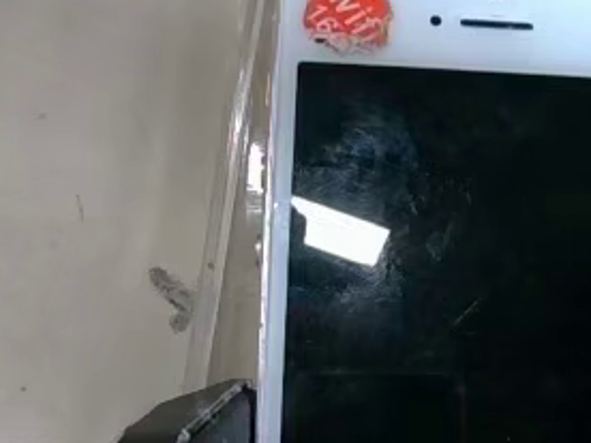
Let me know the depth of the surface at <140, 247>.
11.5 cm
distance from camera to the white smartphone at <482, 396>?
9.3 cm
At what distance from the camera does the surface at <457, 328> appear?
9.5 cm
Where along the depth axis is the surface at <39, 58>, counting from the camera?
12.0 cm
